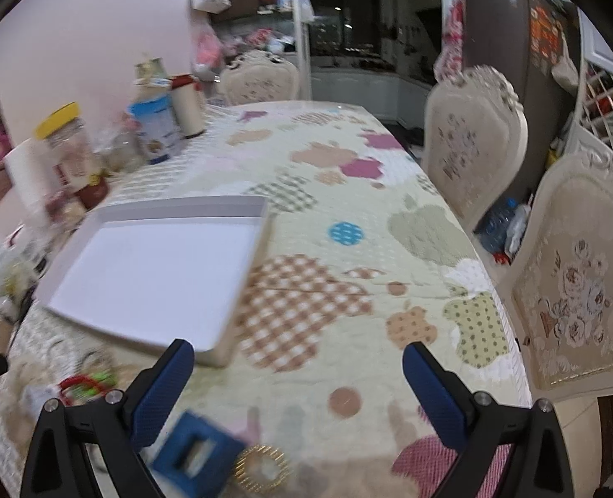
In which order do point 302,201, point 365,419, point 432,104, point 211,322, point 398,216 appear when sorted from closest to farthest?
point 365,419 → point 211,322 → point 398,216 → point 302,201 → point 432,104

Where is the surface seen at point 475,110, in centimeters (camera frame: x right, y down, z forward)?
(50.6, -42.6, 56.1)

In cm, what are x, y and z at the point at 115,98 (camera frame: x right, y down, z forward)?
(-62.7, -52.8, 56.9)

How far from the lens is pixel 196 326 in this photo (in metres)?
0.223

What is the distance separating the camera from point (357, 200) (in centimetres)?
36.3

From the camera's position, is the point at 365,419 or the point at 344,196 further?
the point at 344,196

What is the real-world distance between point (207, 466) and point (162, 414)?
9.6 cm

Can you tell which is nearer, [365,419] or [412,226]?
[365,419]

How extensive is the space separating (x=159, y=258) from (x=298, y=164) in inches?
11.40

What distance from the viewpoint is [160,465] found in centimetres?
10.9

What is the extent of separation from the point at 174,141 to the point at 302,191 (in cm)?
40.5

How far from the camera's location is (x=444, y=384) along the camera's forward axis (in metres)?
0.072

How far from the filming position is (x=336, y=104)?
0.821m

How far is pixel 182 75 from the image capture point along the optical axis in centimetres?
51.5

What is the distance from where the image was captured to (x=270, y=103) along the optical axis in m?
0.870

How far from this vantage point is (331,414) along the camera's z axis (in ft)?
0.543

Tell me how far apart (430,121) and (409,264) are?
2.645 feet

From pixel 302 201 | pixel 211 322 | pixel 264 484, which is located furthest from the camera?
pixel 302 201

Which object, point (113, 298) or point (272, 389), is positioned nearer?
point (272, 389)

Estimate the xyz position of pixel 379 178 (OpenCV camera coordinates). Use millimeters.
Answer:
(122, -119, 408)

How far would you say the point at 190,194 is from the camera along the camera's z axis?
404 millimetres

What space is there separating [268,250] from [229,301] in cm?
7.8

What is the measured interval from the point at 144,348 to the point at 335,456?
0.196 metres
